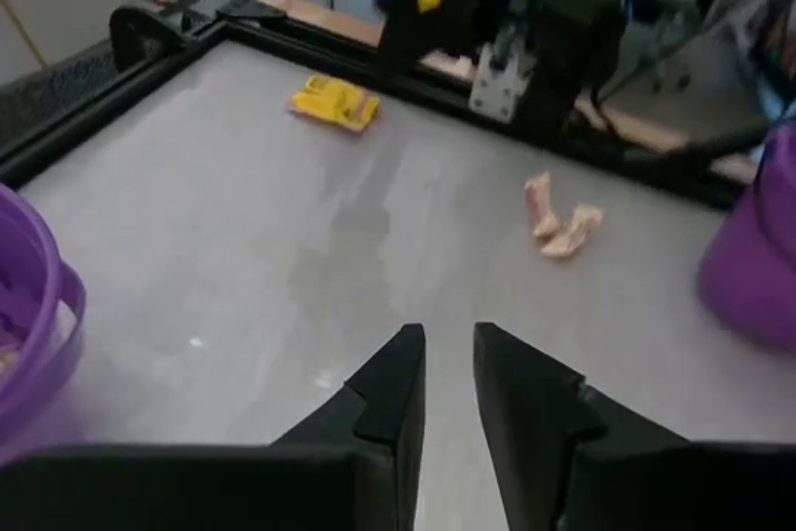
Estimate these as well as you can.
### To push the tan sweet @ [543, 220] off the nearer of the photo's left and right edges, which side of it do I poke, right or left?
Left

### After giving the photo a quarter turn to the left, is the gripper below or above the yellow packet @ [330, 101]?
Above

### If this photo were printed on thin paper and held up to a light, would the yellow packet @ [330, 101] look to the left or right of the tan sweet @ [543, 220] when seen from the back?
Right

